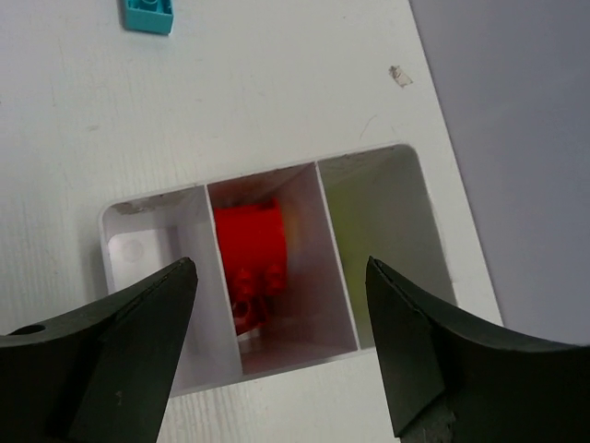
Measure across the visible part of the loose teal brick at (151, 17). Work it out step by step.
Real size ≈ 3.5 cm
Opposite edges: (122, 17), (172, 17)
Apparent size = 172 − 122 = 50 px
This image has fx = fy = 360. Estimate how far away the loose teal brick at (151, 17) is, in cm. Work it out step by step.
Distance from the camera = focal length × real size / apparent size = 360 × 3.5 / 50 = 25.2 cm
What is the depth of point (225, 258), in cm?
17.4
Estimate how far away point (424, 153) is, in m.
0.380
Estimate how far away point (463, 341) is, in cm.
6.9
